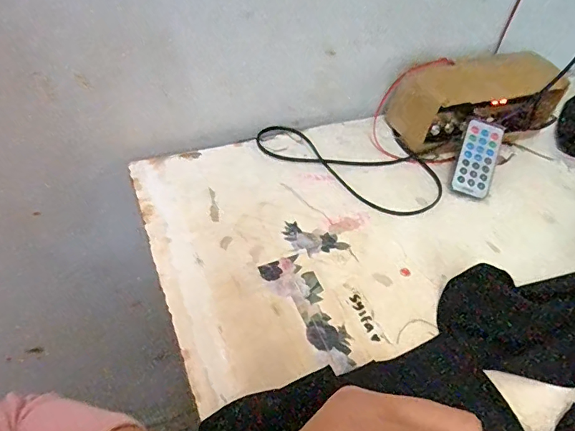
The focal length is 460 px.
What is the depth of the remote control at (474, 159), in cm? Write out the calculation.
Edge pixels: (488, 123), (467, 195)
Physical size parallel to the image plane ≈ 8.1 cm
Apparent size = √((488 − 467)² + (195 − 123)²) = 75 px
Distance from the camera = focal length × physical size / apparent size = 460 × 8.1 / 75 = 49.7 cm
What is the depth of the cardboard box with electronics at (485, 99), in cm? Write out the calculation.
Edge pixels: (388, 125), (568, 78)
Physical size parallel to the image plane ≈ 21.5 cm
Apparent size = √((568 − 388)² + (125 − 78)²) = 186 px
Distance from the camera = focal length × physical size / apparent size = 460 × 21.5 / 186 = 53.2 cm
